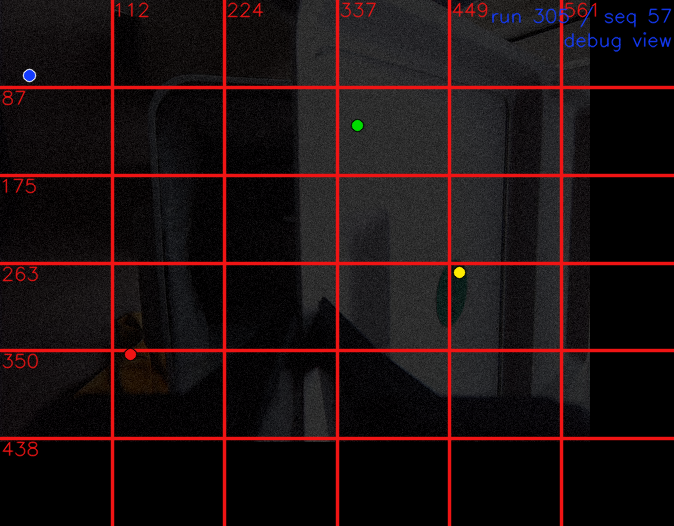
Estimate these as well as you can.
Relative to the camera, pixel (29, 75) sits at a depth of 77.6 cm.
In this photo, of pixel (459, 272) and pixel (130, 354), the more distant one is pixel (130, 354).
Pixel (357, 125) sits 16.6 cm from the camera.
